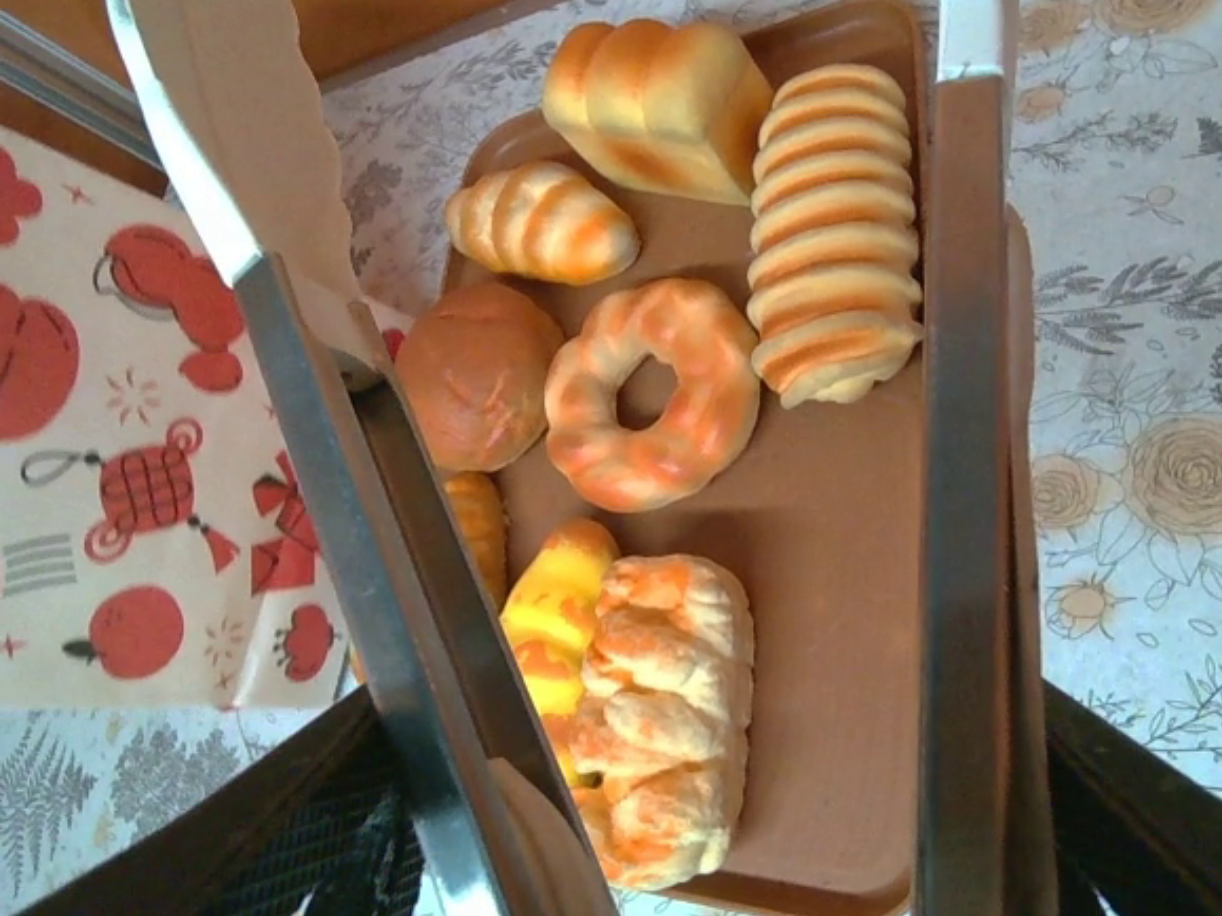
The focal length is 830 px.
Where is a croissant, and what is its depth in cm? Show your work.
Position in the image: (537, 222)
Endpoints: (534, 276), (551, 164)
Apparent size = sqrt((551 - 534)^2 + (276 - 164)^2) = 113 px
Actual size: about 5.8 cm
Depth = focal length * actual size / apparent size = 830 * 5.8 / 113 = 42.6 cm
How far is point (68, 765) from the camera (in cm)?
51.8
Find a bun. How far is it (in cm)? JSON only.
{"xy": [475, 355], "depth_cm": 37.6}
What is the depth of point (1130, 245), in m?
0.293
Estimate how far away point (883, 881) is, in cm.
26.4
